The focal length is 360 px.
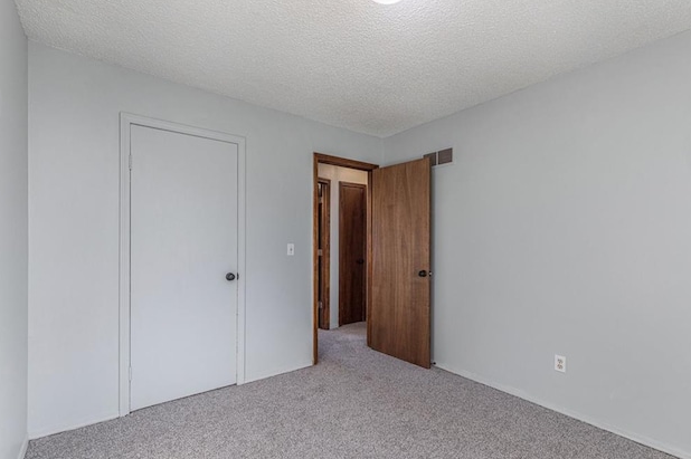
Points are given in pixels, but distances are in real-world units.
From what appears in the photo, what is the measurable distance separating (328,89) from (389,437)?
8.19 ft

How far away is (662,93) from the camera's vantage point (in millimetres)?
2140

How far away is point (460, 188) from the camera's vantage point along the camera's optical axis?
329cm

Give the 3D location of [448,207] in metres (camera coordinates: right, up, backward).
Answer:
(0.97, 0.21, -3.39)

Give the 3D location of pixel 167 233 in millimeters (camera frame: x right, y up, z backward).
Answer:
(-1320, -34, -2633)

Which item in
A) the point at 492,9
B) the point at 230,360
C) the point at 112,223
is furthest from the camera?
the point at 230,360

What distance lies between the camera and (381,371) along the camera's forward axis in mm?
3281

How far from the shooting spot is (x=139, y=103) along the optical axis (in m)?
2.53

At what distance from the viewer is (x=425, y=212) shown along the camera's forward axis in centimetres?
342

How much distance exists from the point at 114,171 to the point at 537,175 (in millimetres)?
3023

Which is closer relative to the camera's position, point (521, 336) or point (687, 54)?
point (687, 54)

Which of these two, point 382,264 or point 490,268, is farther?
point 382,264

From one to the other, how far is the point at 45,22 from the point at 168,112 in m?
0.82

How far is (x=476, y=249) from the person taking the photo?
3.14 metres

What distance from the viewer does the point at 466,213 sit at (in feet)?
10.6

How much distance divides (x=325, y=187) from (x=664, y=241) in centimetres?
357

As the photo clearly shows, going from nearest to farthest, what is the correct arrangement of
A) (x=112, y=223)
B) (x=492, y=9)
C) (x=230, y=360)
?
(x=492, y=9)
(x=112, y=223)
(x=230, y=360)

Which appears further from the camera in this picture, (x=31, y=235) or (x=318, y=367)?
(x=318, y=367)

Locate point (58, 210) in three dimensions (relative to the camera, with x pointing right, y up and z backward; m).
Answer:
(-1.77, 0.12, -2.19)

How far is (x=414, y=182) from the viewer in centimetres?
353

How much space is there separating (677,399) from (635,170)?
4.41 ft

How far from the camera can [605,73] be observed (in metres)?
2.37

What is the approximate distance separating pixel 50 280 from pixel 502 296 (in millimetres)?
3185
